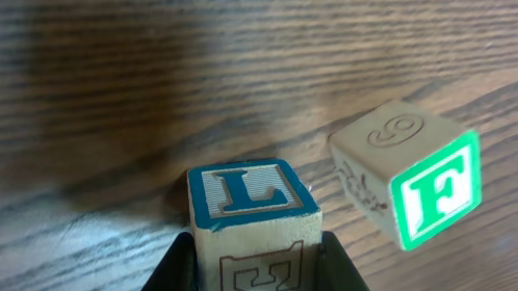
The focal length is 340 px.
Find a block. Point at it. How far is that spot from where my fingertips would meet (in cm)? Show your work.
Where the fingertips would meet: pixel (247, 252), depth ≈ 9.5 cm
Block: pixel (255, 213), depth ≈ 8.1 cm
Ahead = object depth − fingertip depth = 8.1 − 9.5 = -1.4 cm
Right of the fingertips ≈ 0.2 cm
Down from the fingertips ≈ -1.5 cm
Straight-line distance = √(ahead² + right² + down²) = √((-1.4)² + 0.2² + (-1.5)²) = 2.1 cm
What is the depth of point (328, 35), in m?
0.099
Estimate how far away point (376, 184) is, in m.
0.094
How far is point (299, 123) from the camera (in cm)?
10.6
